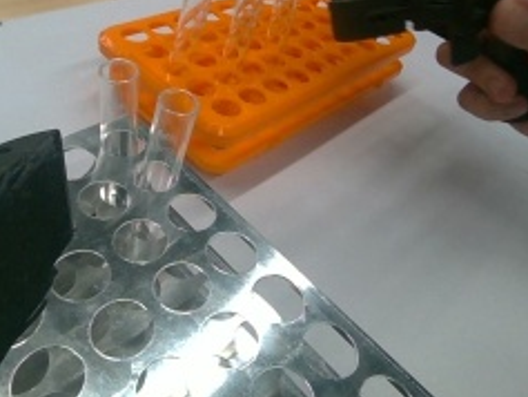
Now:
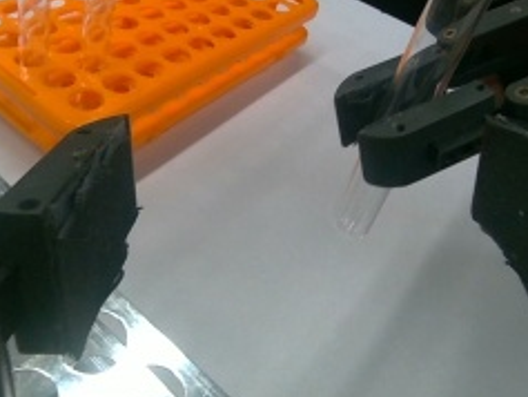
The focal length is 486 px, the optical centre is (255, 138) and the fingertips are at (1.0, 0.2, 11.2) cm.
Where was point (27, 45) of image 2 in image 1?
[175, 57]
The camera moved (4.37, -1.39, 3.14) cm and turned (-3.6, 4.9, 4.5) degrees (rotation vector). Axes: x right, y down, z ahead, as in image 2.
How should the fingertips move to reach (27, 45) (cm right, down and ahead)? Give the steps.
Same point in image 1: (175, 57)
Lens distortion: small
Corrected for the turn = (175, 57) rotated by (3.6, -4.9, -4.5) degrees = (123, 32)
Disparity in x = 123 - 27 = 96 px
Pixels from centre = 123 - 255 = -132 px
Depth = (focal length * move right - pixels from centre * move ahead) / disparity = (486 * 4.37 - (-132) * 3.14) / 96 = (2123.82 - (-414.48)) / 96 = 2538.3 / 96 = 26.4 cm
Right of the camera = (x - centre x) * depth / focal length = (27 - 255) * 26.4 / 486 = -12.4 cm
Down from the camera = (y - centre y) * depth / focal length = (45 - 138) * 26.4 / 486 = -5.1 cm
From the fingertips = (right, down, depth) - fingertips = (-12.4, -5.1, 26.4) - (1.0, 0.2, 11.2) = (-13.4, -5.3, 15.2) cm
Between the fingers? no
